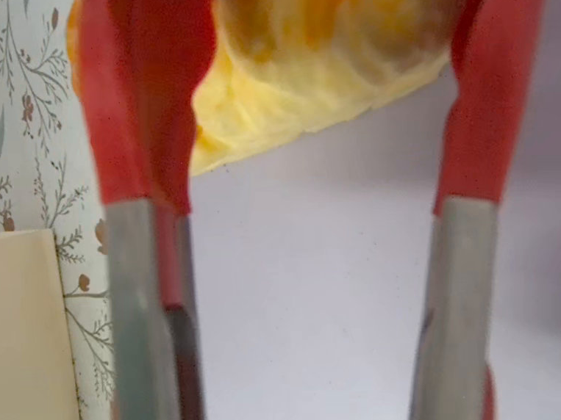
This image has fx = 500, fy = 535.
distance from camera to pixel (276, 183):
0.156 m.
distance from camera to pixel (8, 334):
0.234 m.
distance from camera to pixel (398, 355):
0.134 m.
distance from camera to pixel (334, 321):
0.147 m.
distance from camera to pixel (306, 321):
0.154 m.
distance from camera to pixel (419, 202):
0.126 m.
